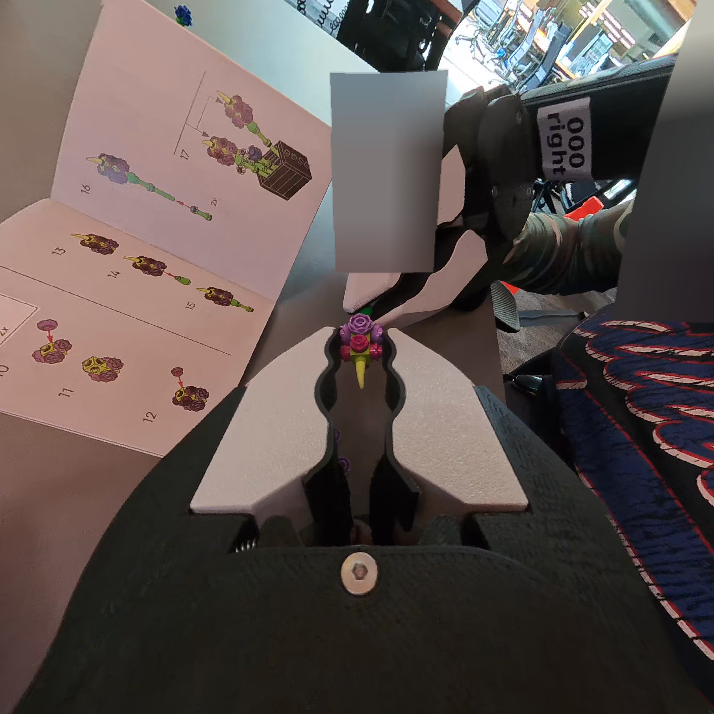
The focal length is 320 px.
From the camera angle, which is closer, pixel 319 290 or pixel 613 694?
pixel 613 694

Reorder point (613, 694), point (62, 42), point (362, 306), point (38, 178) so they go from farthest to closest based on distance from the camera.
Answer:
point (62, 42), point (38, 178), point (362, 306), point (613, 694)

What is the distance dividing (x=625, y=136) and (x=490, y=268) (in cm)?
7.9

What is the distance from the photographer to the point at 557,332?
206.8 centimetres

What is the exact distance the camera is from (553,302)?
87.21 inches

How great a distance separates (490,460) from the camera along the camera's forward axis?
7.1 cm

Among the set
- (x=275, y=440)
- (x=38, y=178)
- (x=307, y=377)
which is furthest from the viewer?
(x=38, y=178)

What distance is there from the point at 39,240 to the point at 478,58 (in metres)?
6.251

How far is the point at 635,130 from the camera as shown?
13.8 cm

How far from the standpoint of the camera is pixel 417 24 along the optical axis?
1.492 m

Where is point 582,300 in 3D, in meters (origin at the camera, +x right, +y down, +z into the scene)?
(1.734, -0.432, 2.406)

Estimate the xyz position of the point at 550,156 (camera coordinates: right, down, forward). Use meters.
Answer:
(0.110, -0.114, 0.177)

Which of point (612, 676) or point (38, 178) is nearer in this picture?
point (612, 676)

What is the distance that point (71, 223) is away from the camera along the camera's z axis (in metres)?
0.161

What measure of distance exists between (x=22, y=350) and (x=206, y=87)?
0.146 metres

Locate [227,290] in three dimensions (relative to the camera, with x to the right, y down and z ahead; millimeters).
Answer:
(-75, -39, 184)

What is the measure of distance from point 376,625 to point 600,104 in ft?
0.693

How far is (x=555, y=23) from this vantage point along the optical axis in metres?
4.151

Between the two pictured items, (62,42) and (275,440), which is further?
(62,42)

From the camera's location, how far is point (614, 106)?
0.138m

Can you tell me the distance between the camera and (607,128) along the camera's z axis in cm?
14.6

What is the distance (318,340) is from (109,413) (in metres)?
0.092

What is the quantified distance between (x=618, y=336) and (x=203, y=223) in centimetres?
30.4
